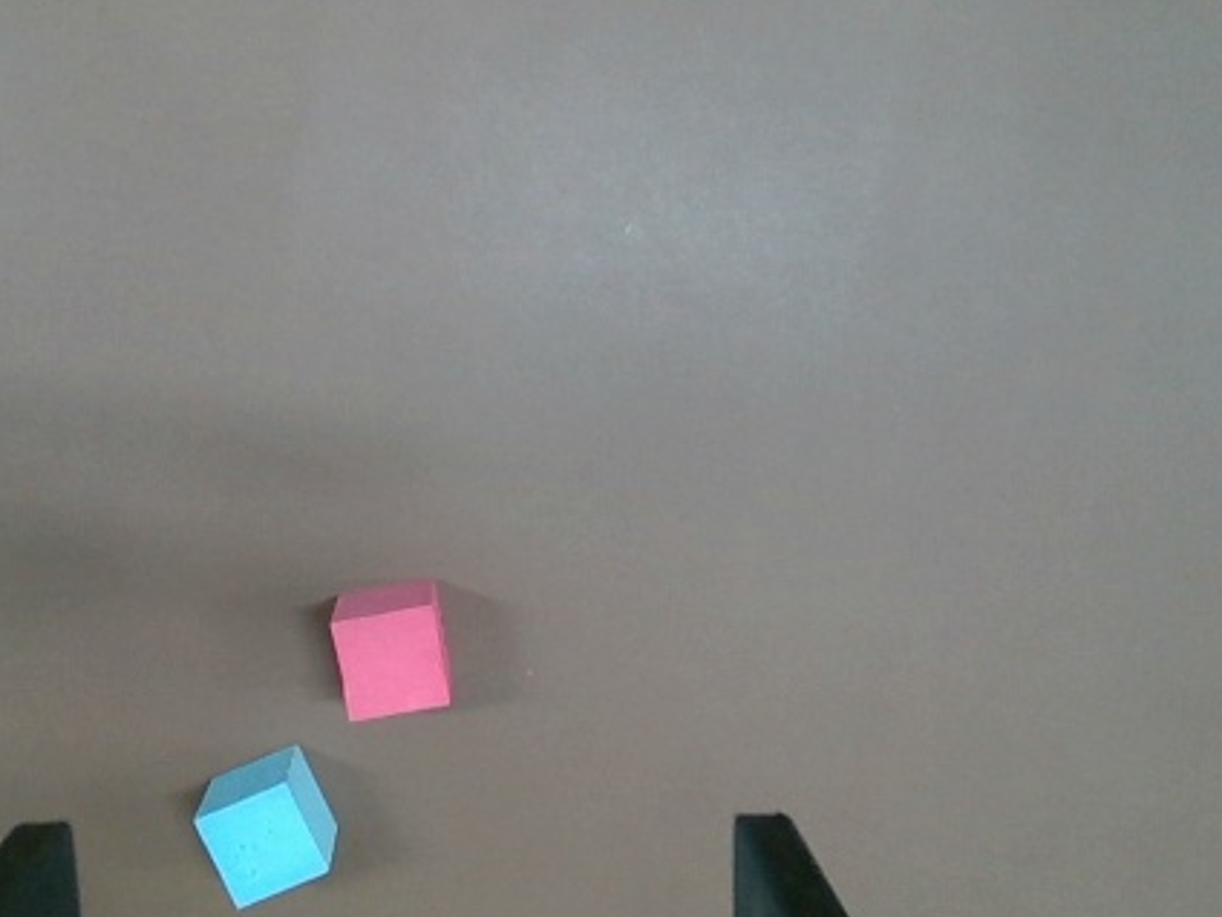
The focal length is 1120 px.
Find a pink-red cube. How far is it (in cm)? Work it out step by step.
Location: (390, 630)
Endpoints: (381, 586), (401, 714)
Span in the image = sqrt((401 - 381)**2 + (714 - 586)**2) = 130 px
Actual span ~ 7.5 cm
Depth = focal length * actual span / span in the image = 1120 * 7.5 / 130 = 64.6 cm
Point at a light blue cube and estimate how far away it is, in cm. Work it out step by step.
Location: (266, 823)
Endpoints: (240, 769), (295, 886)
Span in the image = sqrt((295 - 240)**2 + (886 - 769)**2) = 129 px
Actual span ~ 7.6 cm
Depth = focal length * actual span / span in the image = 1120 * 7.6 / 129 = 66.0 cm
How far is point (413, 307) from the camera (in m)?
0.661
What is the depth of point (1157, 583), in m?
0.689
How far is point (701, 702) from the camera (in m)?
0.694
